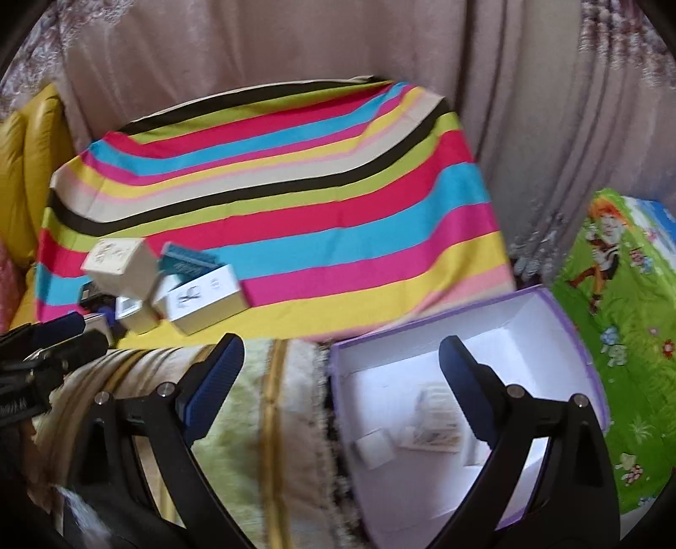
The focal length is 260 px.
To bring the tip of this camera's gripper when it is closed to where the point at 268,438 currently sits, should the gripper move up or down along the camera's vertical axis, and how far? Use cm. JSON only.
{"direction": "down", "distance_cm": 7.5}

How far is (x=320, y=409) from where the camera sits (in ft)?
0.604

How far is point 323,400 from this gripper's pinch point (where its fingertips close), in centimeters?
10.3

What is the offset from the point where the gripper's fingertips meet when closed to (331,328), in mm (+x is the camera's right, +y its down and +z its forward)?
(-12, 30, 127)

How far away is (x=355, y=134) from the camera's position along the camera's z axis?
20.95 inches

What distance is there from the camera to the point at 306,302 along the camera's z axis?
277mm

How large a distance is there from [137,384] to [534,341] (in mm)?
475

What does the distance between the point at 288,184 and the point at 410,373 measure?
362 mm

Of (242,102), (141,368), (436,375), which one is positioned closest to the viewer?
(141,368)

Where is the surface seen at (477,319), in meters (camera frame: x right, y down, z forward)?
(0.174, 0.073, 0.298)

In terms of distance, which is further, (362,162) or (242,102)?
(242,102)

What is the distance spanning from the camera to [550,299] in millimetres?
262

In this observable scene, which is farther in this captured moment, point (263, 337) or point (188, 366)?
point (263, 337)

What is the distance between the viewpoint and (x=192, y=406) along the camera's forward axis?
0.205 ft

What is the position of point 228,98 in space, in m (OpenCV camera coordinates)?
(-0.292, -0.423, 0.525)

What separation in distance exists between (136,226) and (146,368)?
34.5 centimetres

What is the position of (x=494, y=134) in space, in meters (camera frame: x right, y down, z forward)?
(0.394, -0.332, 0.527)

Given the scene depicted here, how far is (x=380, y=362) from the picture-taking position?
31.5 centimetres

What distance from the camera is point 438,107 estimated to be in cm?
37.3

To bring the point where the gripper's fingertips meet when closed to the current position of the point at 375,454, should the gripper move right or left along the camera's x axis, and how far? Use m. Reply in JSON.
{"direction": "right", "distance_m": 0.034}

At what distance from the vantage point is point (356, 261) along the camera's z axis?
0.315 m

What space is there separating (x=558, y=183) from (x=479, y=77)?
52.4 cm

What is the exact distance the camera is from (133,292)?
0.210 metres

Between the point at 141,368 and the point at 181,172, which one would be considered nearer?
the point at 141,368

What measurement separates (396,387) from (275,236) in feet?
0.855

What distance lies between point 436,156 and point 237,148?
46.3 centimetres

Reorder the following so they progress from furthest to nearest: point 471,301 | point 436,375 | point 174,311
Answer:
point 436,375 → point 471,301 → point 174,311
